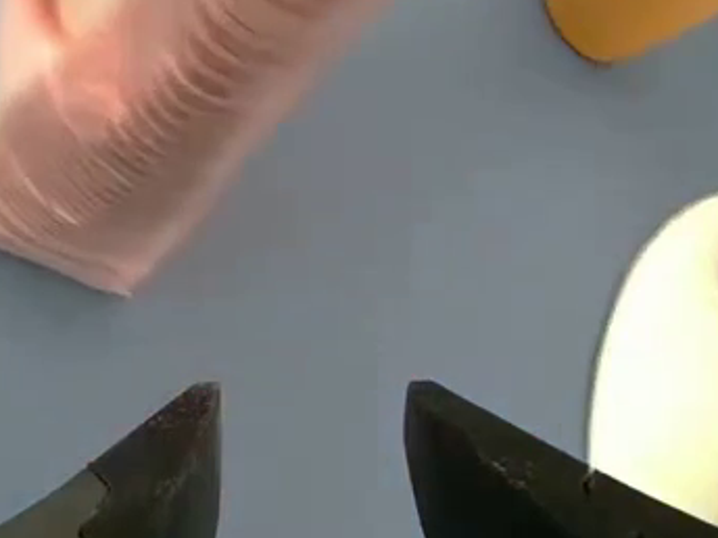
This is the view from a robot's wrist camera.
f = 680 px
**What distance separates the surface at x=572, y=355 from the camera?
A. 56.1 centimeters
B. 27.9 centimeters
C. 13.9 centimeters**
B

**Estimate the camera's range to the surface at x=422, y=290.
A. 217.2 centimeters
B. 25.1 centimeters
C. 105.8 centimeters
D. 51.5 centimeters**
B

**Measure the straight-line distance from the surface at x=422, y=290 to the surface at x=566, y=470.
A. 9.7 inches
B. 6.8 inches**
B

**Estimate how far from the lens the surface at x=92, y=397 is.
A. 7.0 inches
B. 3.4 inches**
A

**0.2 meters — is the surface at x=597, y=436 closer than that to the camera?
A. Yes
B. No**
B

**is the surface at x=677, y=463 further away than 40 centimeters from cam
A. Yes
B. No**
B

